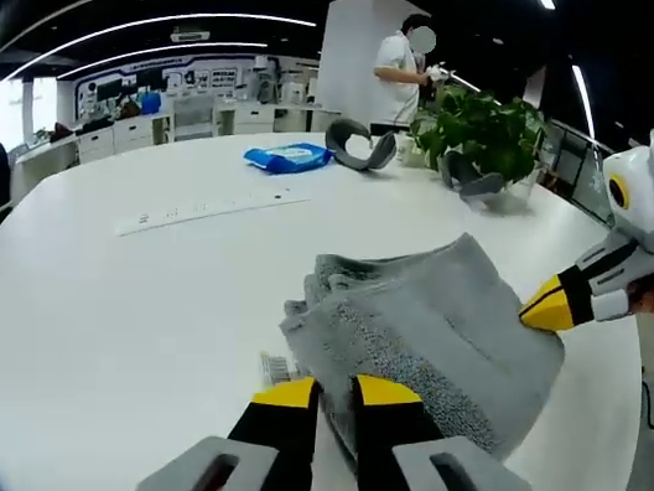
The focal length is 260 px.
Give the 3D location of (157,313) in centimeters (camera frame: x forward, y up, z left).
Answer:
(17.7, -5.2, 13.9)

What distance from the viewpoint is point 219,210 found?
0.337m

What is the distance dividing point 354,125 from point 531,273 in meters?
0.504

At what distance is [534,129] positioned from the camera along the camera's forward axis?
1.634 ft

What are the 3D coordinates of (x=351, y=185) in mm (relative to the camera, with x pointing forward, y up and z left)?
(478, 111, -44)

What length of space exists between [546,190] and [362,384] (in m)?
1.711

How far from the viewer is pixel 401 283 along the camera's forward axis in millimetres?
174

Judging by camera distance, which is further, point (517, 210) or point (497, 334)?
point (517, 210)

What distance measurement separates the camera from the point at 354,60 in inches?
103.62

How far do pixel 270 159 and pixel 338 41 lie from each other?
3511 mm

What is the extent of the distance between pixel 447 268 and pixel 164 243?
0.288 metres

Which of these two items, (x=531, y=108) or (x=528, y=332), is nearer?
(x=528, y=332)

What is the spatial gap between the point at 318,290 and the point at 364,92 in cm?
315.8

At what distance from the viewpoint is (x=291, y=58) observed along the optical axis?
517.3 cm

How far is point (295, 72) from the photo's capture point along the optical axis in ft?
17.527

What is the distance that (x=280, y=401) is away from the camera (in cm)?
8.0

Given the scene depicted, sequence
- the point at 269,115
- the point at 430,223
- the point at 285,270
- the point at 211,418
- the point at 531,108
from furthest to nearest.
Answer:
the point at 269,115 → the point at 531,108 → the point at 430,223 → the point at 285,270 → the point at 211,418

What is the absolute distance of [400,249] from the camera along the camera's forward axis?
0.303 metres

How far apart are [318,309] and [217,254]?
5.90 inches

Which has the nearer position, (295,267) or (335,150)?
(295,267)

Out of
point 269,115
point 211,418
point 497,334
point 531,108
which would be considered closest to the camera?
point 211,418

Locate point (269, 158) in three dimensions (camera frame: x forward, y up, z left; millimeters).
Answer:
(476, 167, 111)

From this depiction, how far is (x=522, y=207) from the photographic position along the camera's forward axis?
0.599 meters
